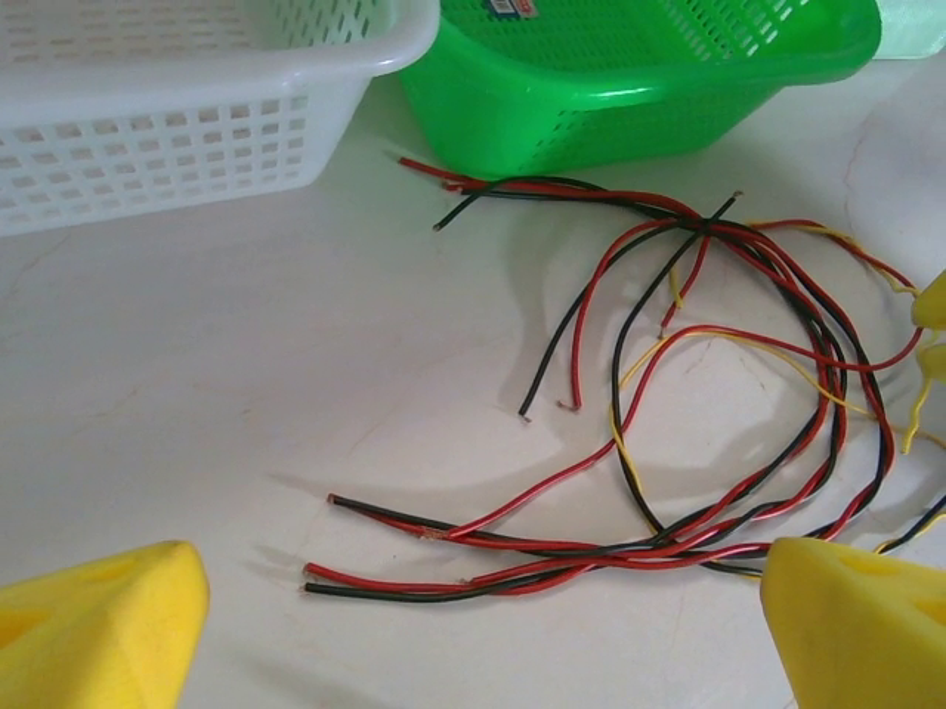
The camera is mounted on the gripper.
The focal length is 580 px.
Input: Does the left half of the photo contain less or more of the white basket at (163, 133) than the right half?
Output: more
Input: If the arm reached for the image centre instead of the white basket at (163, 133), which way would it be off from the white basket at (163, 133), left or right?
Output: right
